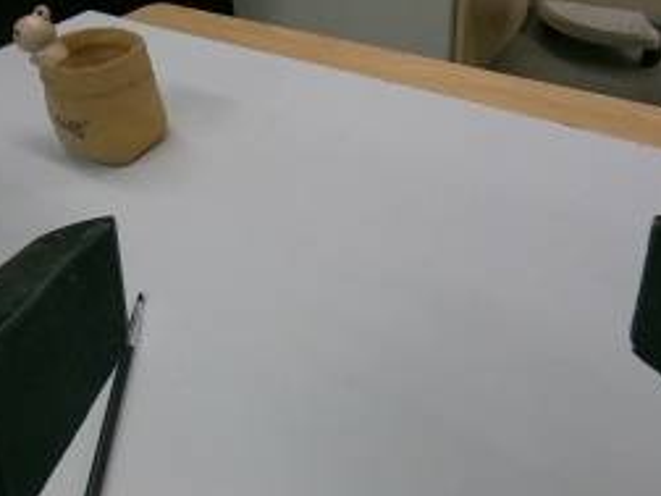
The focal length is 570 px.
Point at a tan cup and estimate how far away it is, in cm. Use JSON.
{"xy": [100, 93], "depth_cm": 37.8}
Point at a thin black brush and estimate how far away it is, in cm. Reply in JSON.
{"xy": [111, 408], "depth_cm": 25.5}
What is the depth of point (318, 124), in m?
0.44
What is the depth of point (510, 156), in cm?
38.9
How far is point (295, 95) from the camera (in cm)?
47.6
